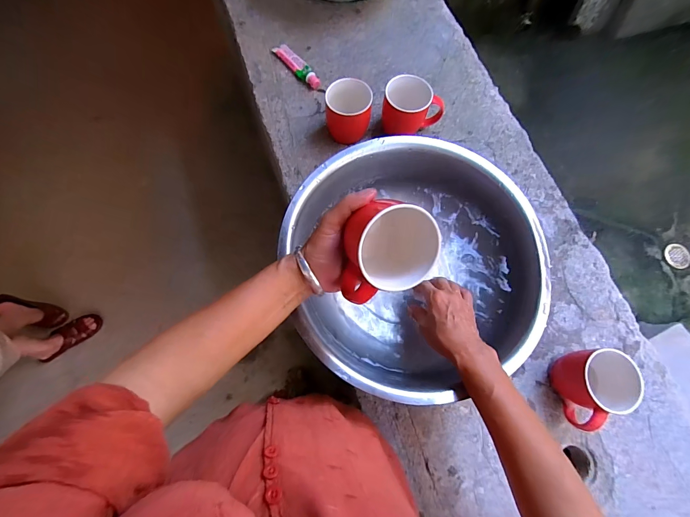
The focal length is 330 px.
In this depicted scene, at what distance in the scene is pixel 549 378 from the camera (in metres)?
0.512

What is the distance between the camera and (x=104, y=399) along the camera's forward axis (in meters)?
0.258

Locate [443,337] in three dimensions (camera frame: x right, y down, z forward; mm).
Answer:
(119, 95, 401)

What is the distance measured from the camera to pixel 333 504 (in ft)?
0.760

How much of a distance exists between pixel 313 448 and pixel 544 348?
413 millimetres

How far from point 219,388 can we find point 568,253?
42.53 inches

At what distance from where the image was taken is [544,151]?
161.0 centimetres

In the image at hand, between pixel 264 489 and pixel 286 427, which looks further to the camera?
pixel 286 427

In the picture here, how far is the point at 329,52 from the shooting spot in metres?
0.703

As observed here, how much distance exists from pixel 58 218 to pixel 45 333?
22.78 inches

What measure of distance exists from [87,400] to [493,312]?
0.466 metres

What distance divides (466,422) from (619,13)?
2.350 metres

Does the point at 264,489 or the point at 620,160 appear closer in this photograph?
the point at 264,489

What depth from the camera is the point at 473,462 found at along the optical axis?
0.474 meters

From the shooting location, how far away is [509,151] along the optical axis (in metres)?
0.636

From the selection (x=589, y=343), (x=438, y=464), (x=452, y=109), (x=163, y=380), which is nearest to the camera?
(x=163, y=380)

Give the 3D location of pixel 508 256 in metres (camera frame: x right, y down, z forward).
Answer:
(0.241, -0.002, 0.492)

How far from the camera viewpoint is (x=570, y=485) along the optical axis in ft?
0.991

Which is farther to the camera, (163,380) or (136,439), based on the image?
(163,380)

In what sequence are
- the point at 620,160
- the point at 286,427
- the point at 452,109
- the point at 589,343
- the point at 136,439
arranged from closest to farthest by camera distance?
the point at 136,439 < the point at 286,427 < the point at 589,343 < the point at 452,109 < the point at 620,160

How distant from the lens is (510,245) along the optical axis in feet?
1.610

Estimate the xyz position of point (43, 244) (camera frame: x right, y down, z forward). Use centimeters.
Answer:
(-127.6, -5.8, 141.4)

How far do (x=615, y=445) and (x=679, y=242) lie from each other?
1.608 metres
